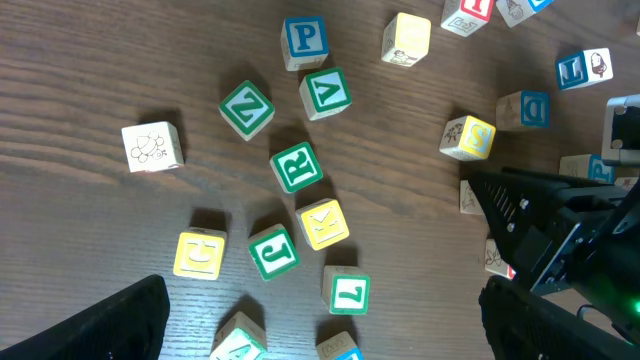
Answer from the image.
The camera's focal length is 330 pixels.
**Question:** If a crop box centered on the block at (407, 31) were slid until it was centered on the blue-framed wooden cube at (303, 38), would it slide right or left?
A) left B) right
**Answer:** A)

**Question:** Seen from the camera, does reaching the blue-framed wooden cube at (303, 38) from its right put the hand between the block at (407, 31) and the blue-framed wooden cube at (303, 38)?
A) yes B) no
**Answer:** A)

